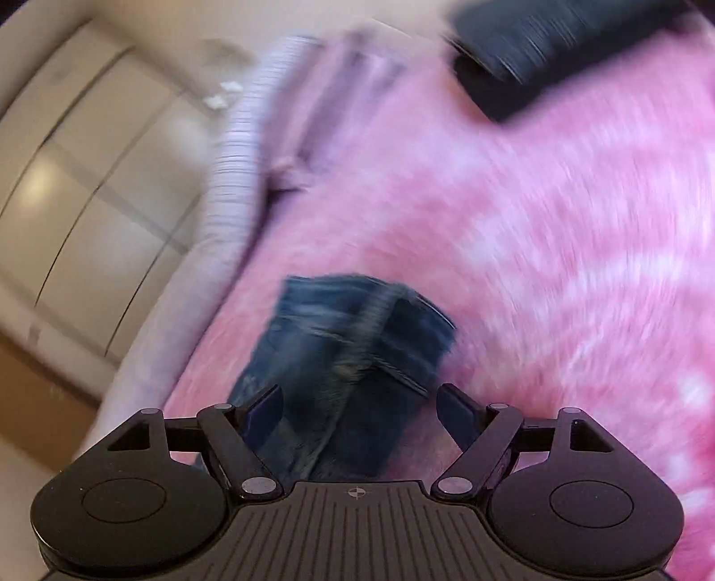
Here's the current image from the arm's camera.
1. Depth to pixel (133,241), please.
1655mm
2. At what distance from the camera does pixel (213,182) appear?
503mm
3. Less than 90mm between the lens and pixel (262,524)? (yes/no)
Yes
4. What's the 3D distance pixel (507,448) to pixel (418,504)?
34mm
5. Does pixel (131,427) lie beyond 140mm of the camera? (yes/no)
No
